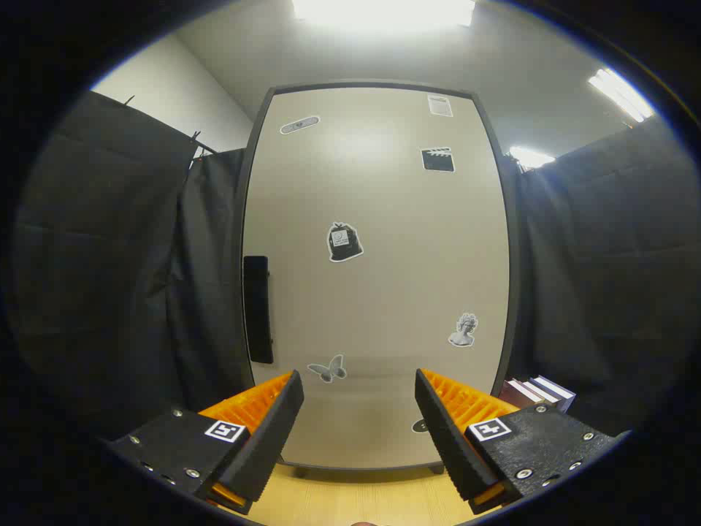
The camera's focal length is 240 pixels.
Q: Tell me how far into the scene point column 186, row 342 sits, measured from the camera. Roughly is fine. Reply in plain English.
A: It's about 31 inches away.
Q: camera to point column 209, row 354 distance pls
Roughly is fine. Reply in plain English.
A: Point column 209, row 354 sits about 31 inches away.
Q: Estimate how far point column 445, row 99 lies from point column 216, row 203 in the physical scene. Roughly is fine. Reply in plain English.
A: I get 37 inches.
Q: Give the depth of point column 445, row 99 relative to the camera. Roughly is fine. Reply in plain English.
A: That's 11 inches.
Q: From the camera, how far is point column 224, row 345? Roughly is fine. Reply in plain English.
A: I'd estimate 31 inches.
